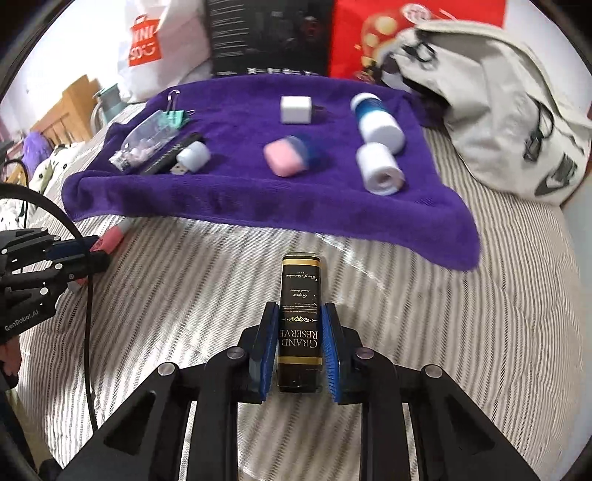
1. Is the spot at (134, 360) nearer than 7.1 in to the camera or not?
Yes.
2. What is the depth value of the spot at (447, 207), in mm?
Approximately 114 mm.
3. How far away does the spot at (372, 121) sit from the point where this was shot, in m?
Approximately 0.167 m.
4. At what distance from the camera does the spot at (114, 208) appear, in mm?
Approximately 157 mm.
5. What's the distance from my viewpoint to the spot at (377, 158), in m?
Approximately 0.147 m.
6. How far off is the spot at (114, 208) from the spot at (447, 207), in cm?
Approximately 26.7 cm.
